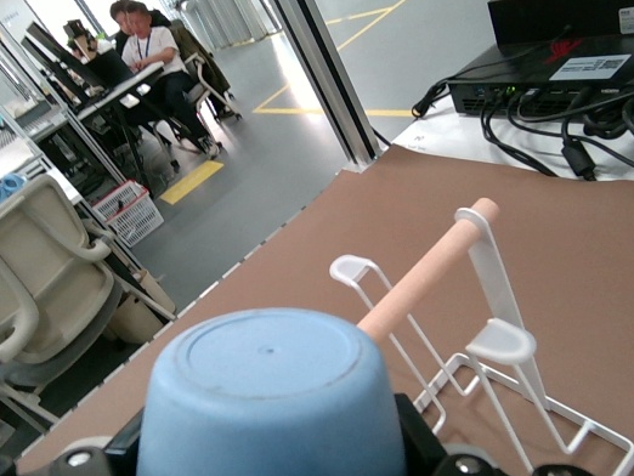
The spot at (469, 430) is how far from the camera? 33.0 cm.
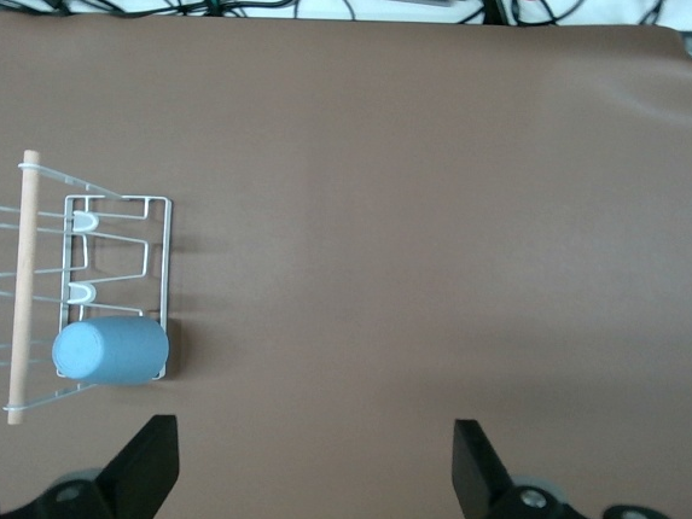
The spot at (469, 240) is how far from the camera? 58.6 cm.
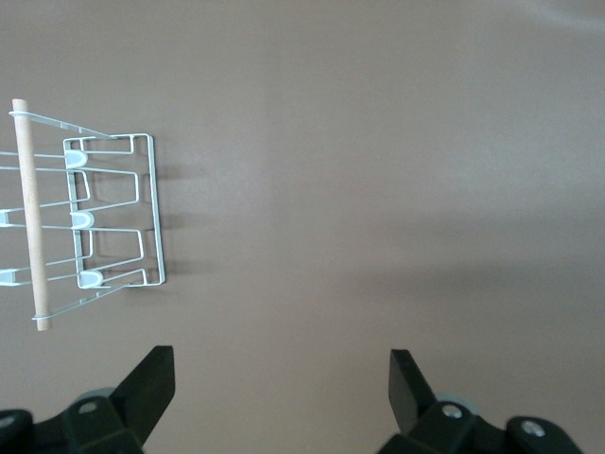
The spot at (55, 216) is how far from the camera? 56.2 cm.
